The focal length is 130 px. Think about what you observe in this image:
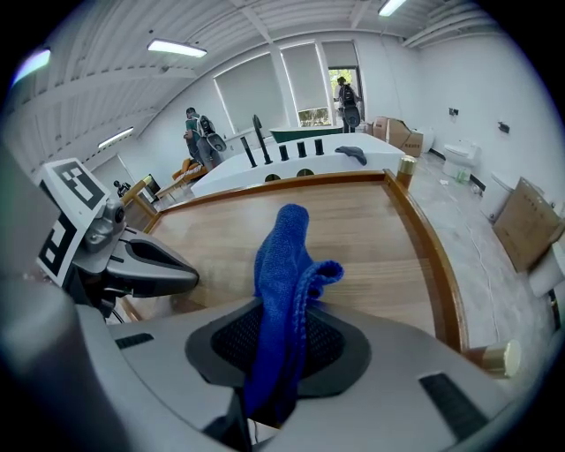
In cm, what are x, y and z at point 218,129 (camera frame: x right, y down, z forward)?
(-166.6, -288.0, 295.5)

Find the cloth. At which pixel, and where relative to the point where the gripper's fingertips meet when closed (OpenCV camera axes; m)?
(282, 265), offset (0.010, -0.030, -0.010)

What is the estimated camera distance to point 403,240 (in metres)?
0.113

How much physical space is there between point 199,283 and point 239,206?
15.2 centimetres

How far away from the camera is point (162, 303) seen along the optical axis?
5.80 inches

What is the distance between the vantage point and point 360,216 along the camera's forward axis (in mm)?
152

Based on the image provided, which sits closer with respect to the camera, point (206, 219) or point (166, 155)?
point (206, 219)

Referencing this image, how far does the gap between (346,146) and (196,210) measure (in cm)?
78.2

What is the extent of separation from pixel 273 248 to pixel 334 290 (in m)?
0.067

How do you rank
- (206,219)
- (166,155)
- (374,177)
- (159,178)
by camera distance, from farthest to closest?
(159,178) → (166,155) → (206,219) → (374,177)

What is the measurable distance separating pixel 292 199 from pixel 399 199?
0.516 ft

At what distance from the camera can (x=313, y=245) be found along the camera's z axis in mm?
146

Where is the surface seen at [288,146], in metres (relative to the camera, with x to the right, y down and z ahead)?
(0.078, -0.750, 1.024)

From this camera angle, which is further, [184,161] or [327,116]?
[184,161]

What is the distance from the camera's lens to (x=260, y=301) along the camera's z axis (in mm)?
93

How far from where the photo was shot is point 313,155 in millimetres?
675

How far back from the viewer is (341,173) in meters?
0.202

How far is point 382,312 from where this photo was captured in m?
0.083
